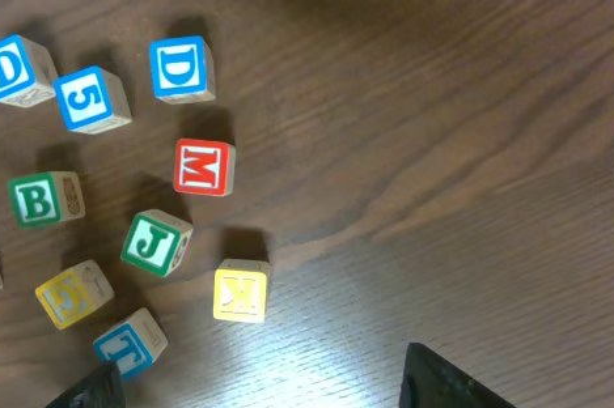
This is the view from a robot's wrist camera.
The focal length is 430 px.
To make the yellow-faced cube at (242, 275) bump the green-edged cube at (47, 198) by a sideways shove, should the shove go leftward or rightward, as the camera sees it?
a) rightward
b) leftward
b) leftward
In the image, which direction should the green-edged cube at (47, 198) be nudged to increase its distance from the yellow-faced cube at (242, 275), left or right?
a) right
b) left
b) left
